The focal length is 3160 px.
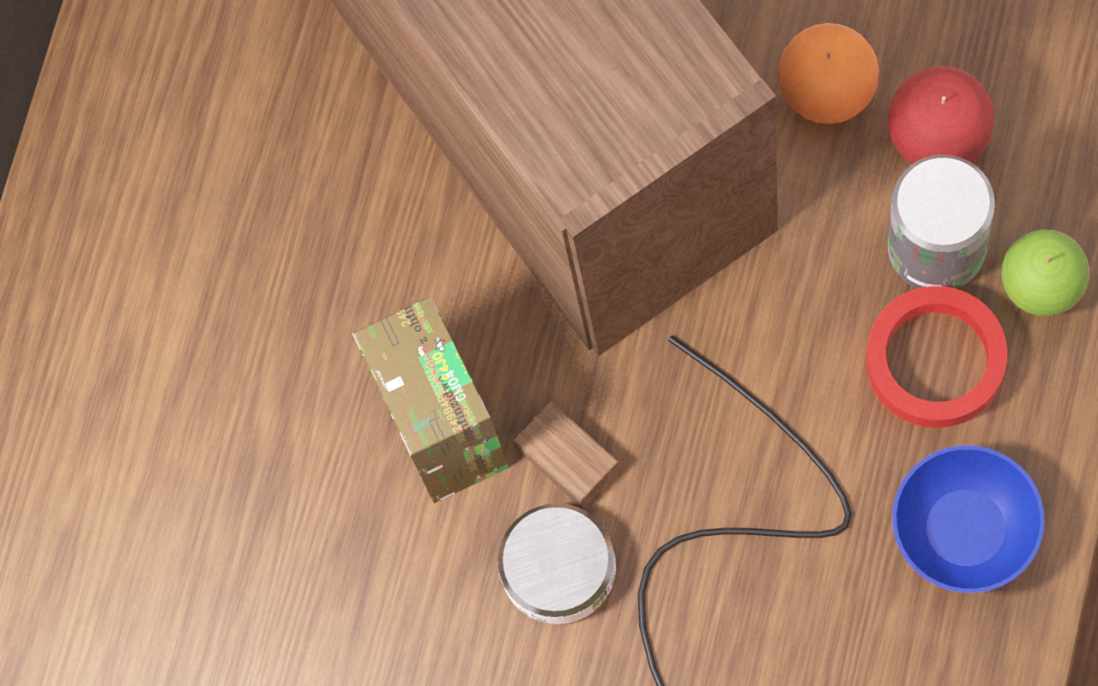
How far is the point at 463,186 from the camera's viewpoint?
2423 mm

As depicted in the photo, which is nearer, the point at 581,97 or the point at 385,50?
the point at 581,97

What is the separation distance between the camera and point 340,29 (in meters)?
2.466

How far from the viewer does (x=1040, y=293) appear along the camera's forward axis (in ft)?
7.589

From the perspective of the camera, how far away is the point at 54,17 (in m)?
2.479

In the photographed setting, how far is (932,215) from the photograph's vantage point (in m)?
2.274

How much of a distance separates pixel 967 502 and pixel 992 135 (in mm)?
288

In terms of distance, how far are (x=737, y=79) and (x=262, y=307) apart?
47.5 cm

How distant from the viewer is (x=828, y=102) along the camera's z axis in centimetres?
236.0

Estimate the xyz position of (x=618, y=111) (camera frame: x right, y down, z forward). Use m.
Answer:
(0.047, -0.156, 2.118)

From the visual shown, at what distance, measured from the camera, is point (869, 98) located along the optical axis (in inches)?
93.56

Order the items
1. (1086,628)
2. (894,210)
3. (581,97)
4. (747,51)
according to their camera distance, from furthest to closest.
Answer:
1. (1086,628)
2. (747,51)
3. (894,210)
4. (581,97)

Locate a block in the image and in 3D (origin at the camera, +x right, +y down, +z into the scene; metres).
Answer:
[566, 454], at (0.013, 0.083, 2.332)

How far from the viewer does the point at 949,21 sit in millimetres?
2431

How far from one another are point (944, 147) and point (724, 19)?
0.713 feet

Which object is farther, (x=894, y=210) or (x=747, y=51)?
(x=747, y=51)

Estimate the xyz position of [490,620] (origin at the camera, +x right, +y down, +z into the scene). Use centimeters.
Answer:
(-4.3, 20.5, 232.9)

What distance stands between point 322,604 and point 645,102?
18.91 inches
